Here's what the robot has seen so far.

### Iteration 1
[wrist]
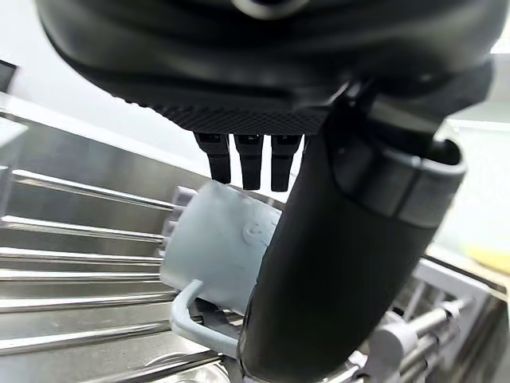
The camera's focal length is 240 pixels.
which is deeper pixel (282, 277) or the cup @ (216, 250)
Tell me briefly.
the cup @ (216, 250)
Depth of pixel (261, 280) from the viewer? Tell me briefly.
Approximately 2.7 inches.
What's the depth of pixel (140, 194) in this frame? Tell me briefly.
The depth is 11.6 inches.
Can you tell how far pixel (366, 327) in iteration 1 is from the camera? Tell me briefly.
Roughly 2.4 inches from the viewpoint.
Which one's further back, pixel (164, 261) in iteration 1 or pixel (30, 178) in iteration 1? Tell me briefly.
Pixel (30, 178) in iteration 1 is deeper.

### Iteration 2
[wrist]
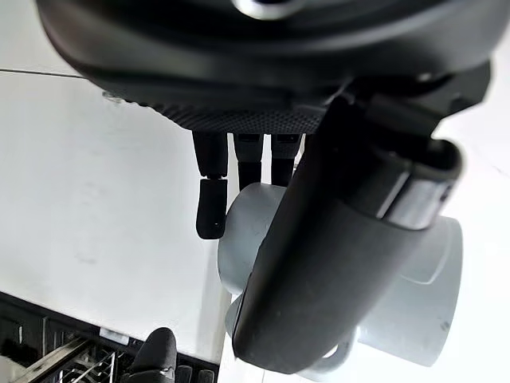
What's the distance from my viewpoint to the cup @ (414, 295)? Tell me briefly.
I'd estimate 3.9 inches.
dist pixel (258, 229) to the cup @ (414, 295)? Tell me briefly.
approx 3.0 inches
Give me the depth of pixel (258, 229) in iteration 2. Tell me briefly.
Somewhere near 5.1 inches.
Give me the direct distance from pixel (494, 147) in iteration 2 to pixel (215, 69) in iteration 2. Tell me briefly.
Looks like 19.3 inches.
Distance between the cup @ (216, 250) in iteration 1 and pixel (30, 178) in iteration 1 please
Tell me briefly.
Straight line: 9.0 inches.
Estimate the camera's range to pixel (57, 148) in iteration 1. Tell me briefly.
Somewhere near 9.4 inches.
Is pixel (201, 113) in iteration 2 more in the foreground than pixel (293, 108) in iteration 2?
nope
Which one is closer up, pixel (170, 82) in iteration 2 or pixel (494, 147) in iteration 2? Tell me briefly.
Pixel (170, 82) in iteration 2 is in front.
